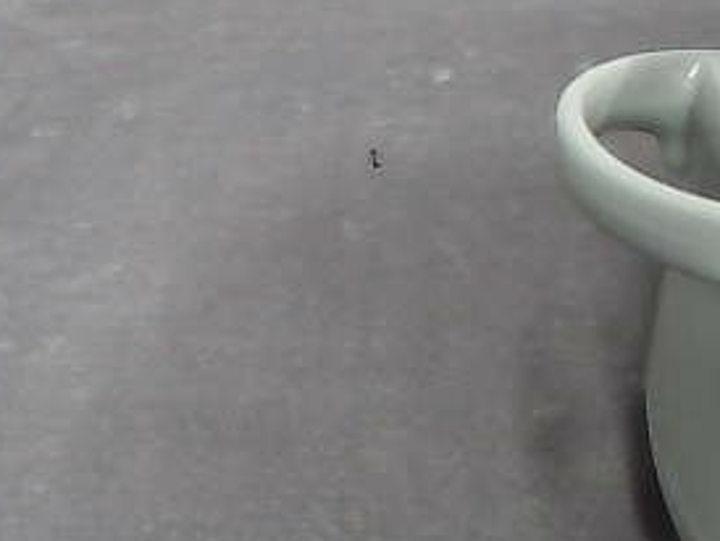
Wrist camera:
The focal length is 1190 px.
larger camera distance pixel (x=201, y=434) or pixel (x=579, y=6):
pixel (x=579, y=6)
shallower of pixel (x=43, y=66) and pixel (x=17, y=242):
pixel (x=17, y=242)
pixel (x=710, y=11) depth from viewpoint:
609 mm
